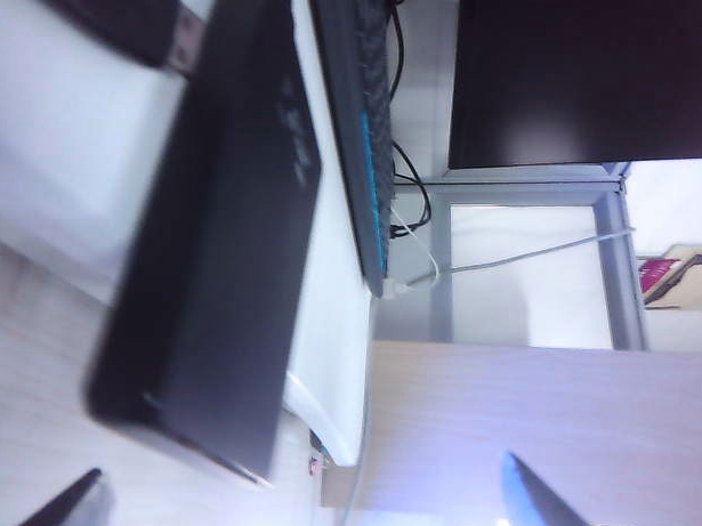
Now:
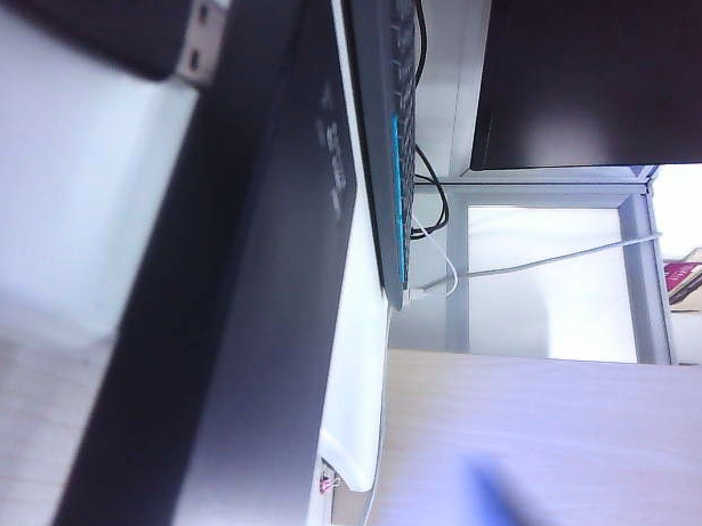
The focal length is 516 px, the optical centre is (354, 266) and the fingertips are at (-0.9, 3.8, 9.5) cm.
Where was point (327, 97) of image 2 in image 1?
[287, 86]
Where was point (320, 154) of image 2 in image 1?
[282, 133]
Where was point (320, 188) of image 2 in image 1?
[283, 162]
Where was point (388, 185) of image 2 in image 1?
[362, 176]
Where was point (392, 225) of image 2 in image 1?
[368, 214]
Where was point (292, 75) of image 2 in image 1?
[257, 65]
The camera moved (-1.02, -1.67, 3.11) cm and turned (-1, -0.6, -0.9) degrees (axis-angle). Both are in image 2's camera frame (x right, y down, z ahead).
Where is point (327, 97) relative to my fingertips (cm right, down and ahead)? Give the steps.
In image 1: (287, 86)
Lens distortion: small
With the camera's turn undone = (287, 86) rotated by (1, 0.6, 0.9) degrees = (295, 75)
Parallax in x = 295 − 327 = -32 px
Pixels from centre = 295 − 354 = -59 px
Depth = (focal length × move right − pixels from centre × move ahead) / parallax = (516 × (-1.02) − (-59) × 3.11) / (-32) = (-526.32 − (-183.49)) / (-32) = -342.83 / (-32) = 10.7 cm
Right of the camera = (x − centre x) × depth / focal length = (327 − 354) × 10.7 / 516 = -0.6 cm
Down from the camera = (y − centre y) × depth / focal length = (97 − 266) × 10.7 / 516 = -3.5 cm
Offset = (right, down, depth) − fingertips = (-0.6, -3.5, 10.7) − (-0.9, 3.8, 9.5) = (0.3, -7.3, 1.2) cm
Between the fingers? no
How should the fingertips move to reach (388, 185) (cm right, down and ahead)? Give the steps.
In image 1: (362, 176)
Lens distortion: small
With the camera's turn undone = (362, 176) rotated by (1, 0.6, 0.9) degrees = (369, 167)
Parallax in x = 369 − 388 = -19 px
Pixels from centre = 369 − 354 = 15 px
Depth = (focal length × move right − pixels from centre × move ahead) / parallax = (516 × (-1.02) − 15 × 3.11) / (-19) = (-526.32 − 46.65) / (-19) = -572.97 / (-19) = 30.2 cm
Right of the camera = (x − centre x) × depth / focal length = (388 − 354) × 30.2 / 516 = 2.0 cm
Down from the camera = (y − centre y) × depth / focal length = (185 − 266) × 30.2 / 516 = -4.7 cm
Offset = (right, down, depth) − fingertips = (2.0, -4.7, 30.2) − (-0.9, 3.8, 9.5) = (2.9, -8.5, 20.7) cm
Between the fingers? no
